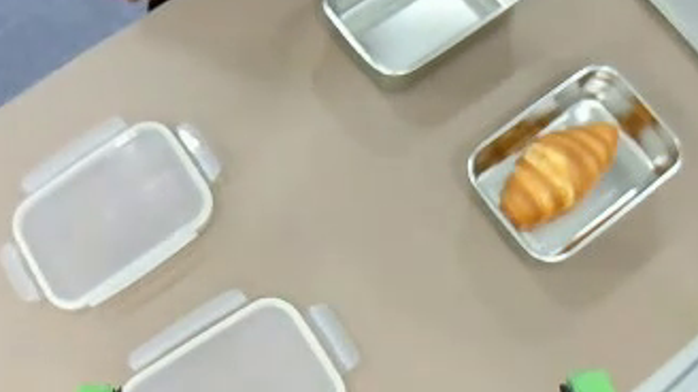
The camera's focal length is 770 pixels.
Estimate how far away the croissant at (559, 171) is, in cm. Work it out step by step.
Actual size ≈ 6.9 cm
Edge pixels: (532, 144), (585, 197)
Apparent size = √((585 − 532)² + (197 − 144)²) = 75 px
Depth = focal length × actual size / apparent size = 770 × 6.9 / 75 = 70.8 cm
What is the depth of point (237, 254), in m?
0.71
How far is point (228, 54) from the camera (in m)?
0.78
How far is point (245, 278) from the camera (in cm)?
70.3
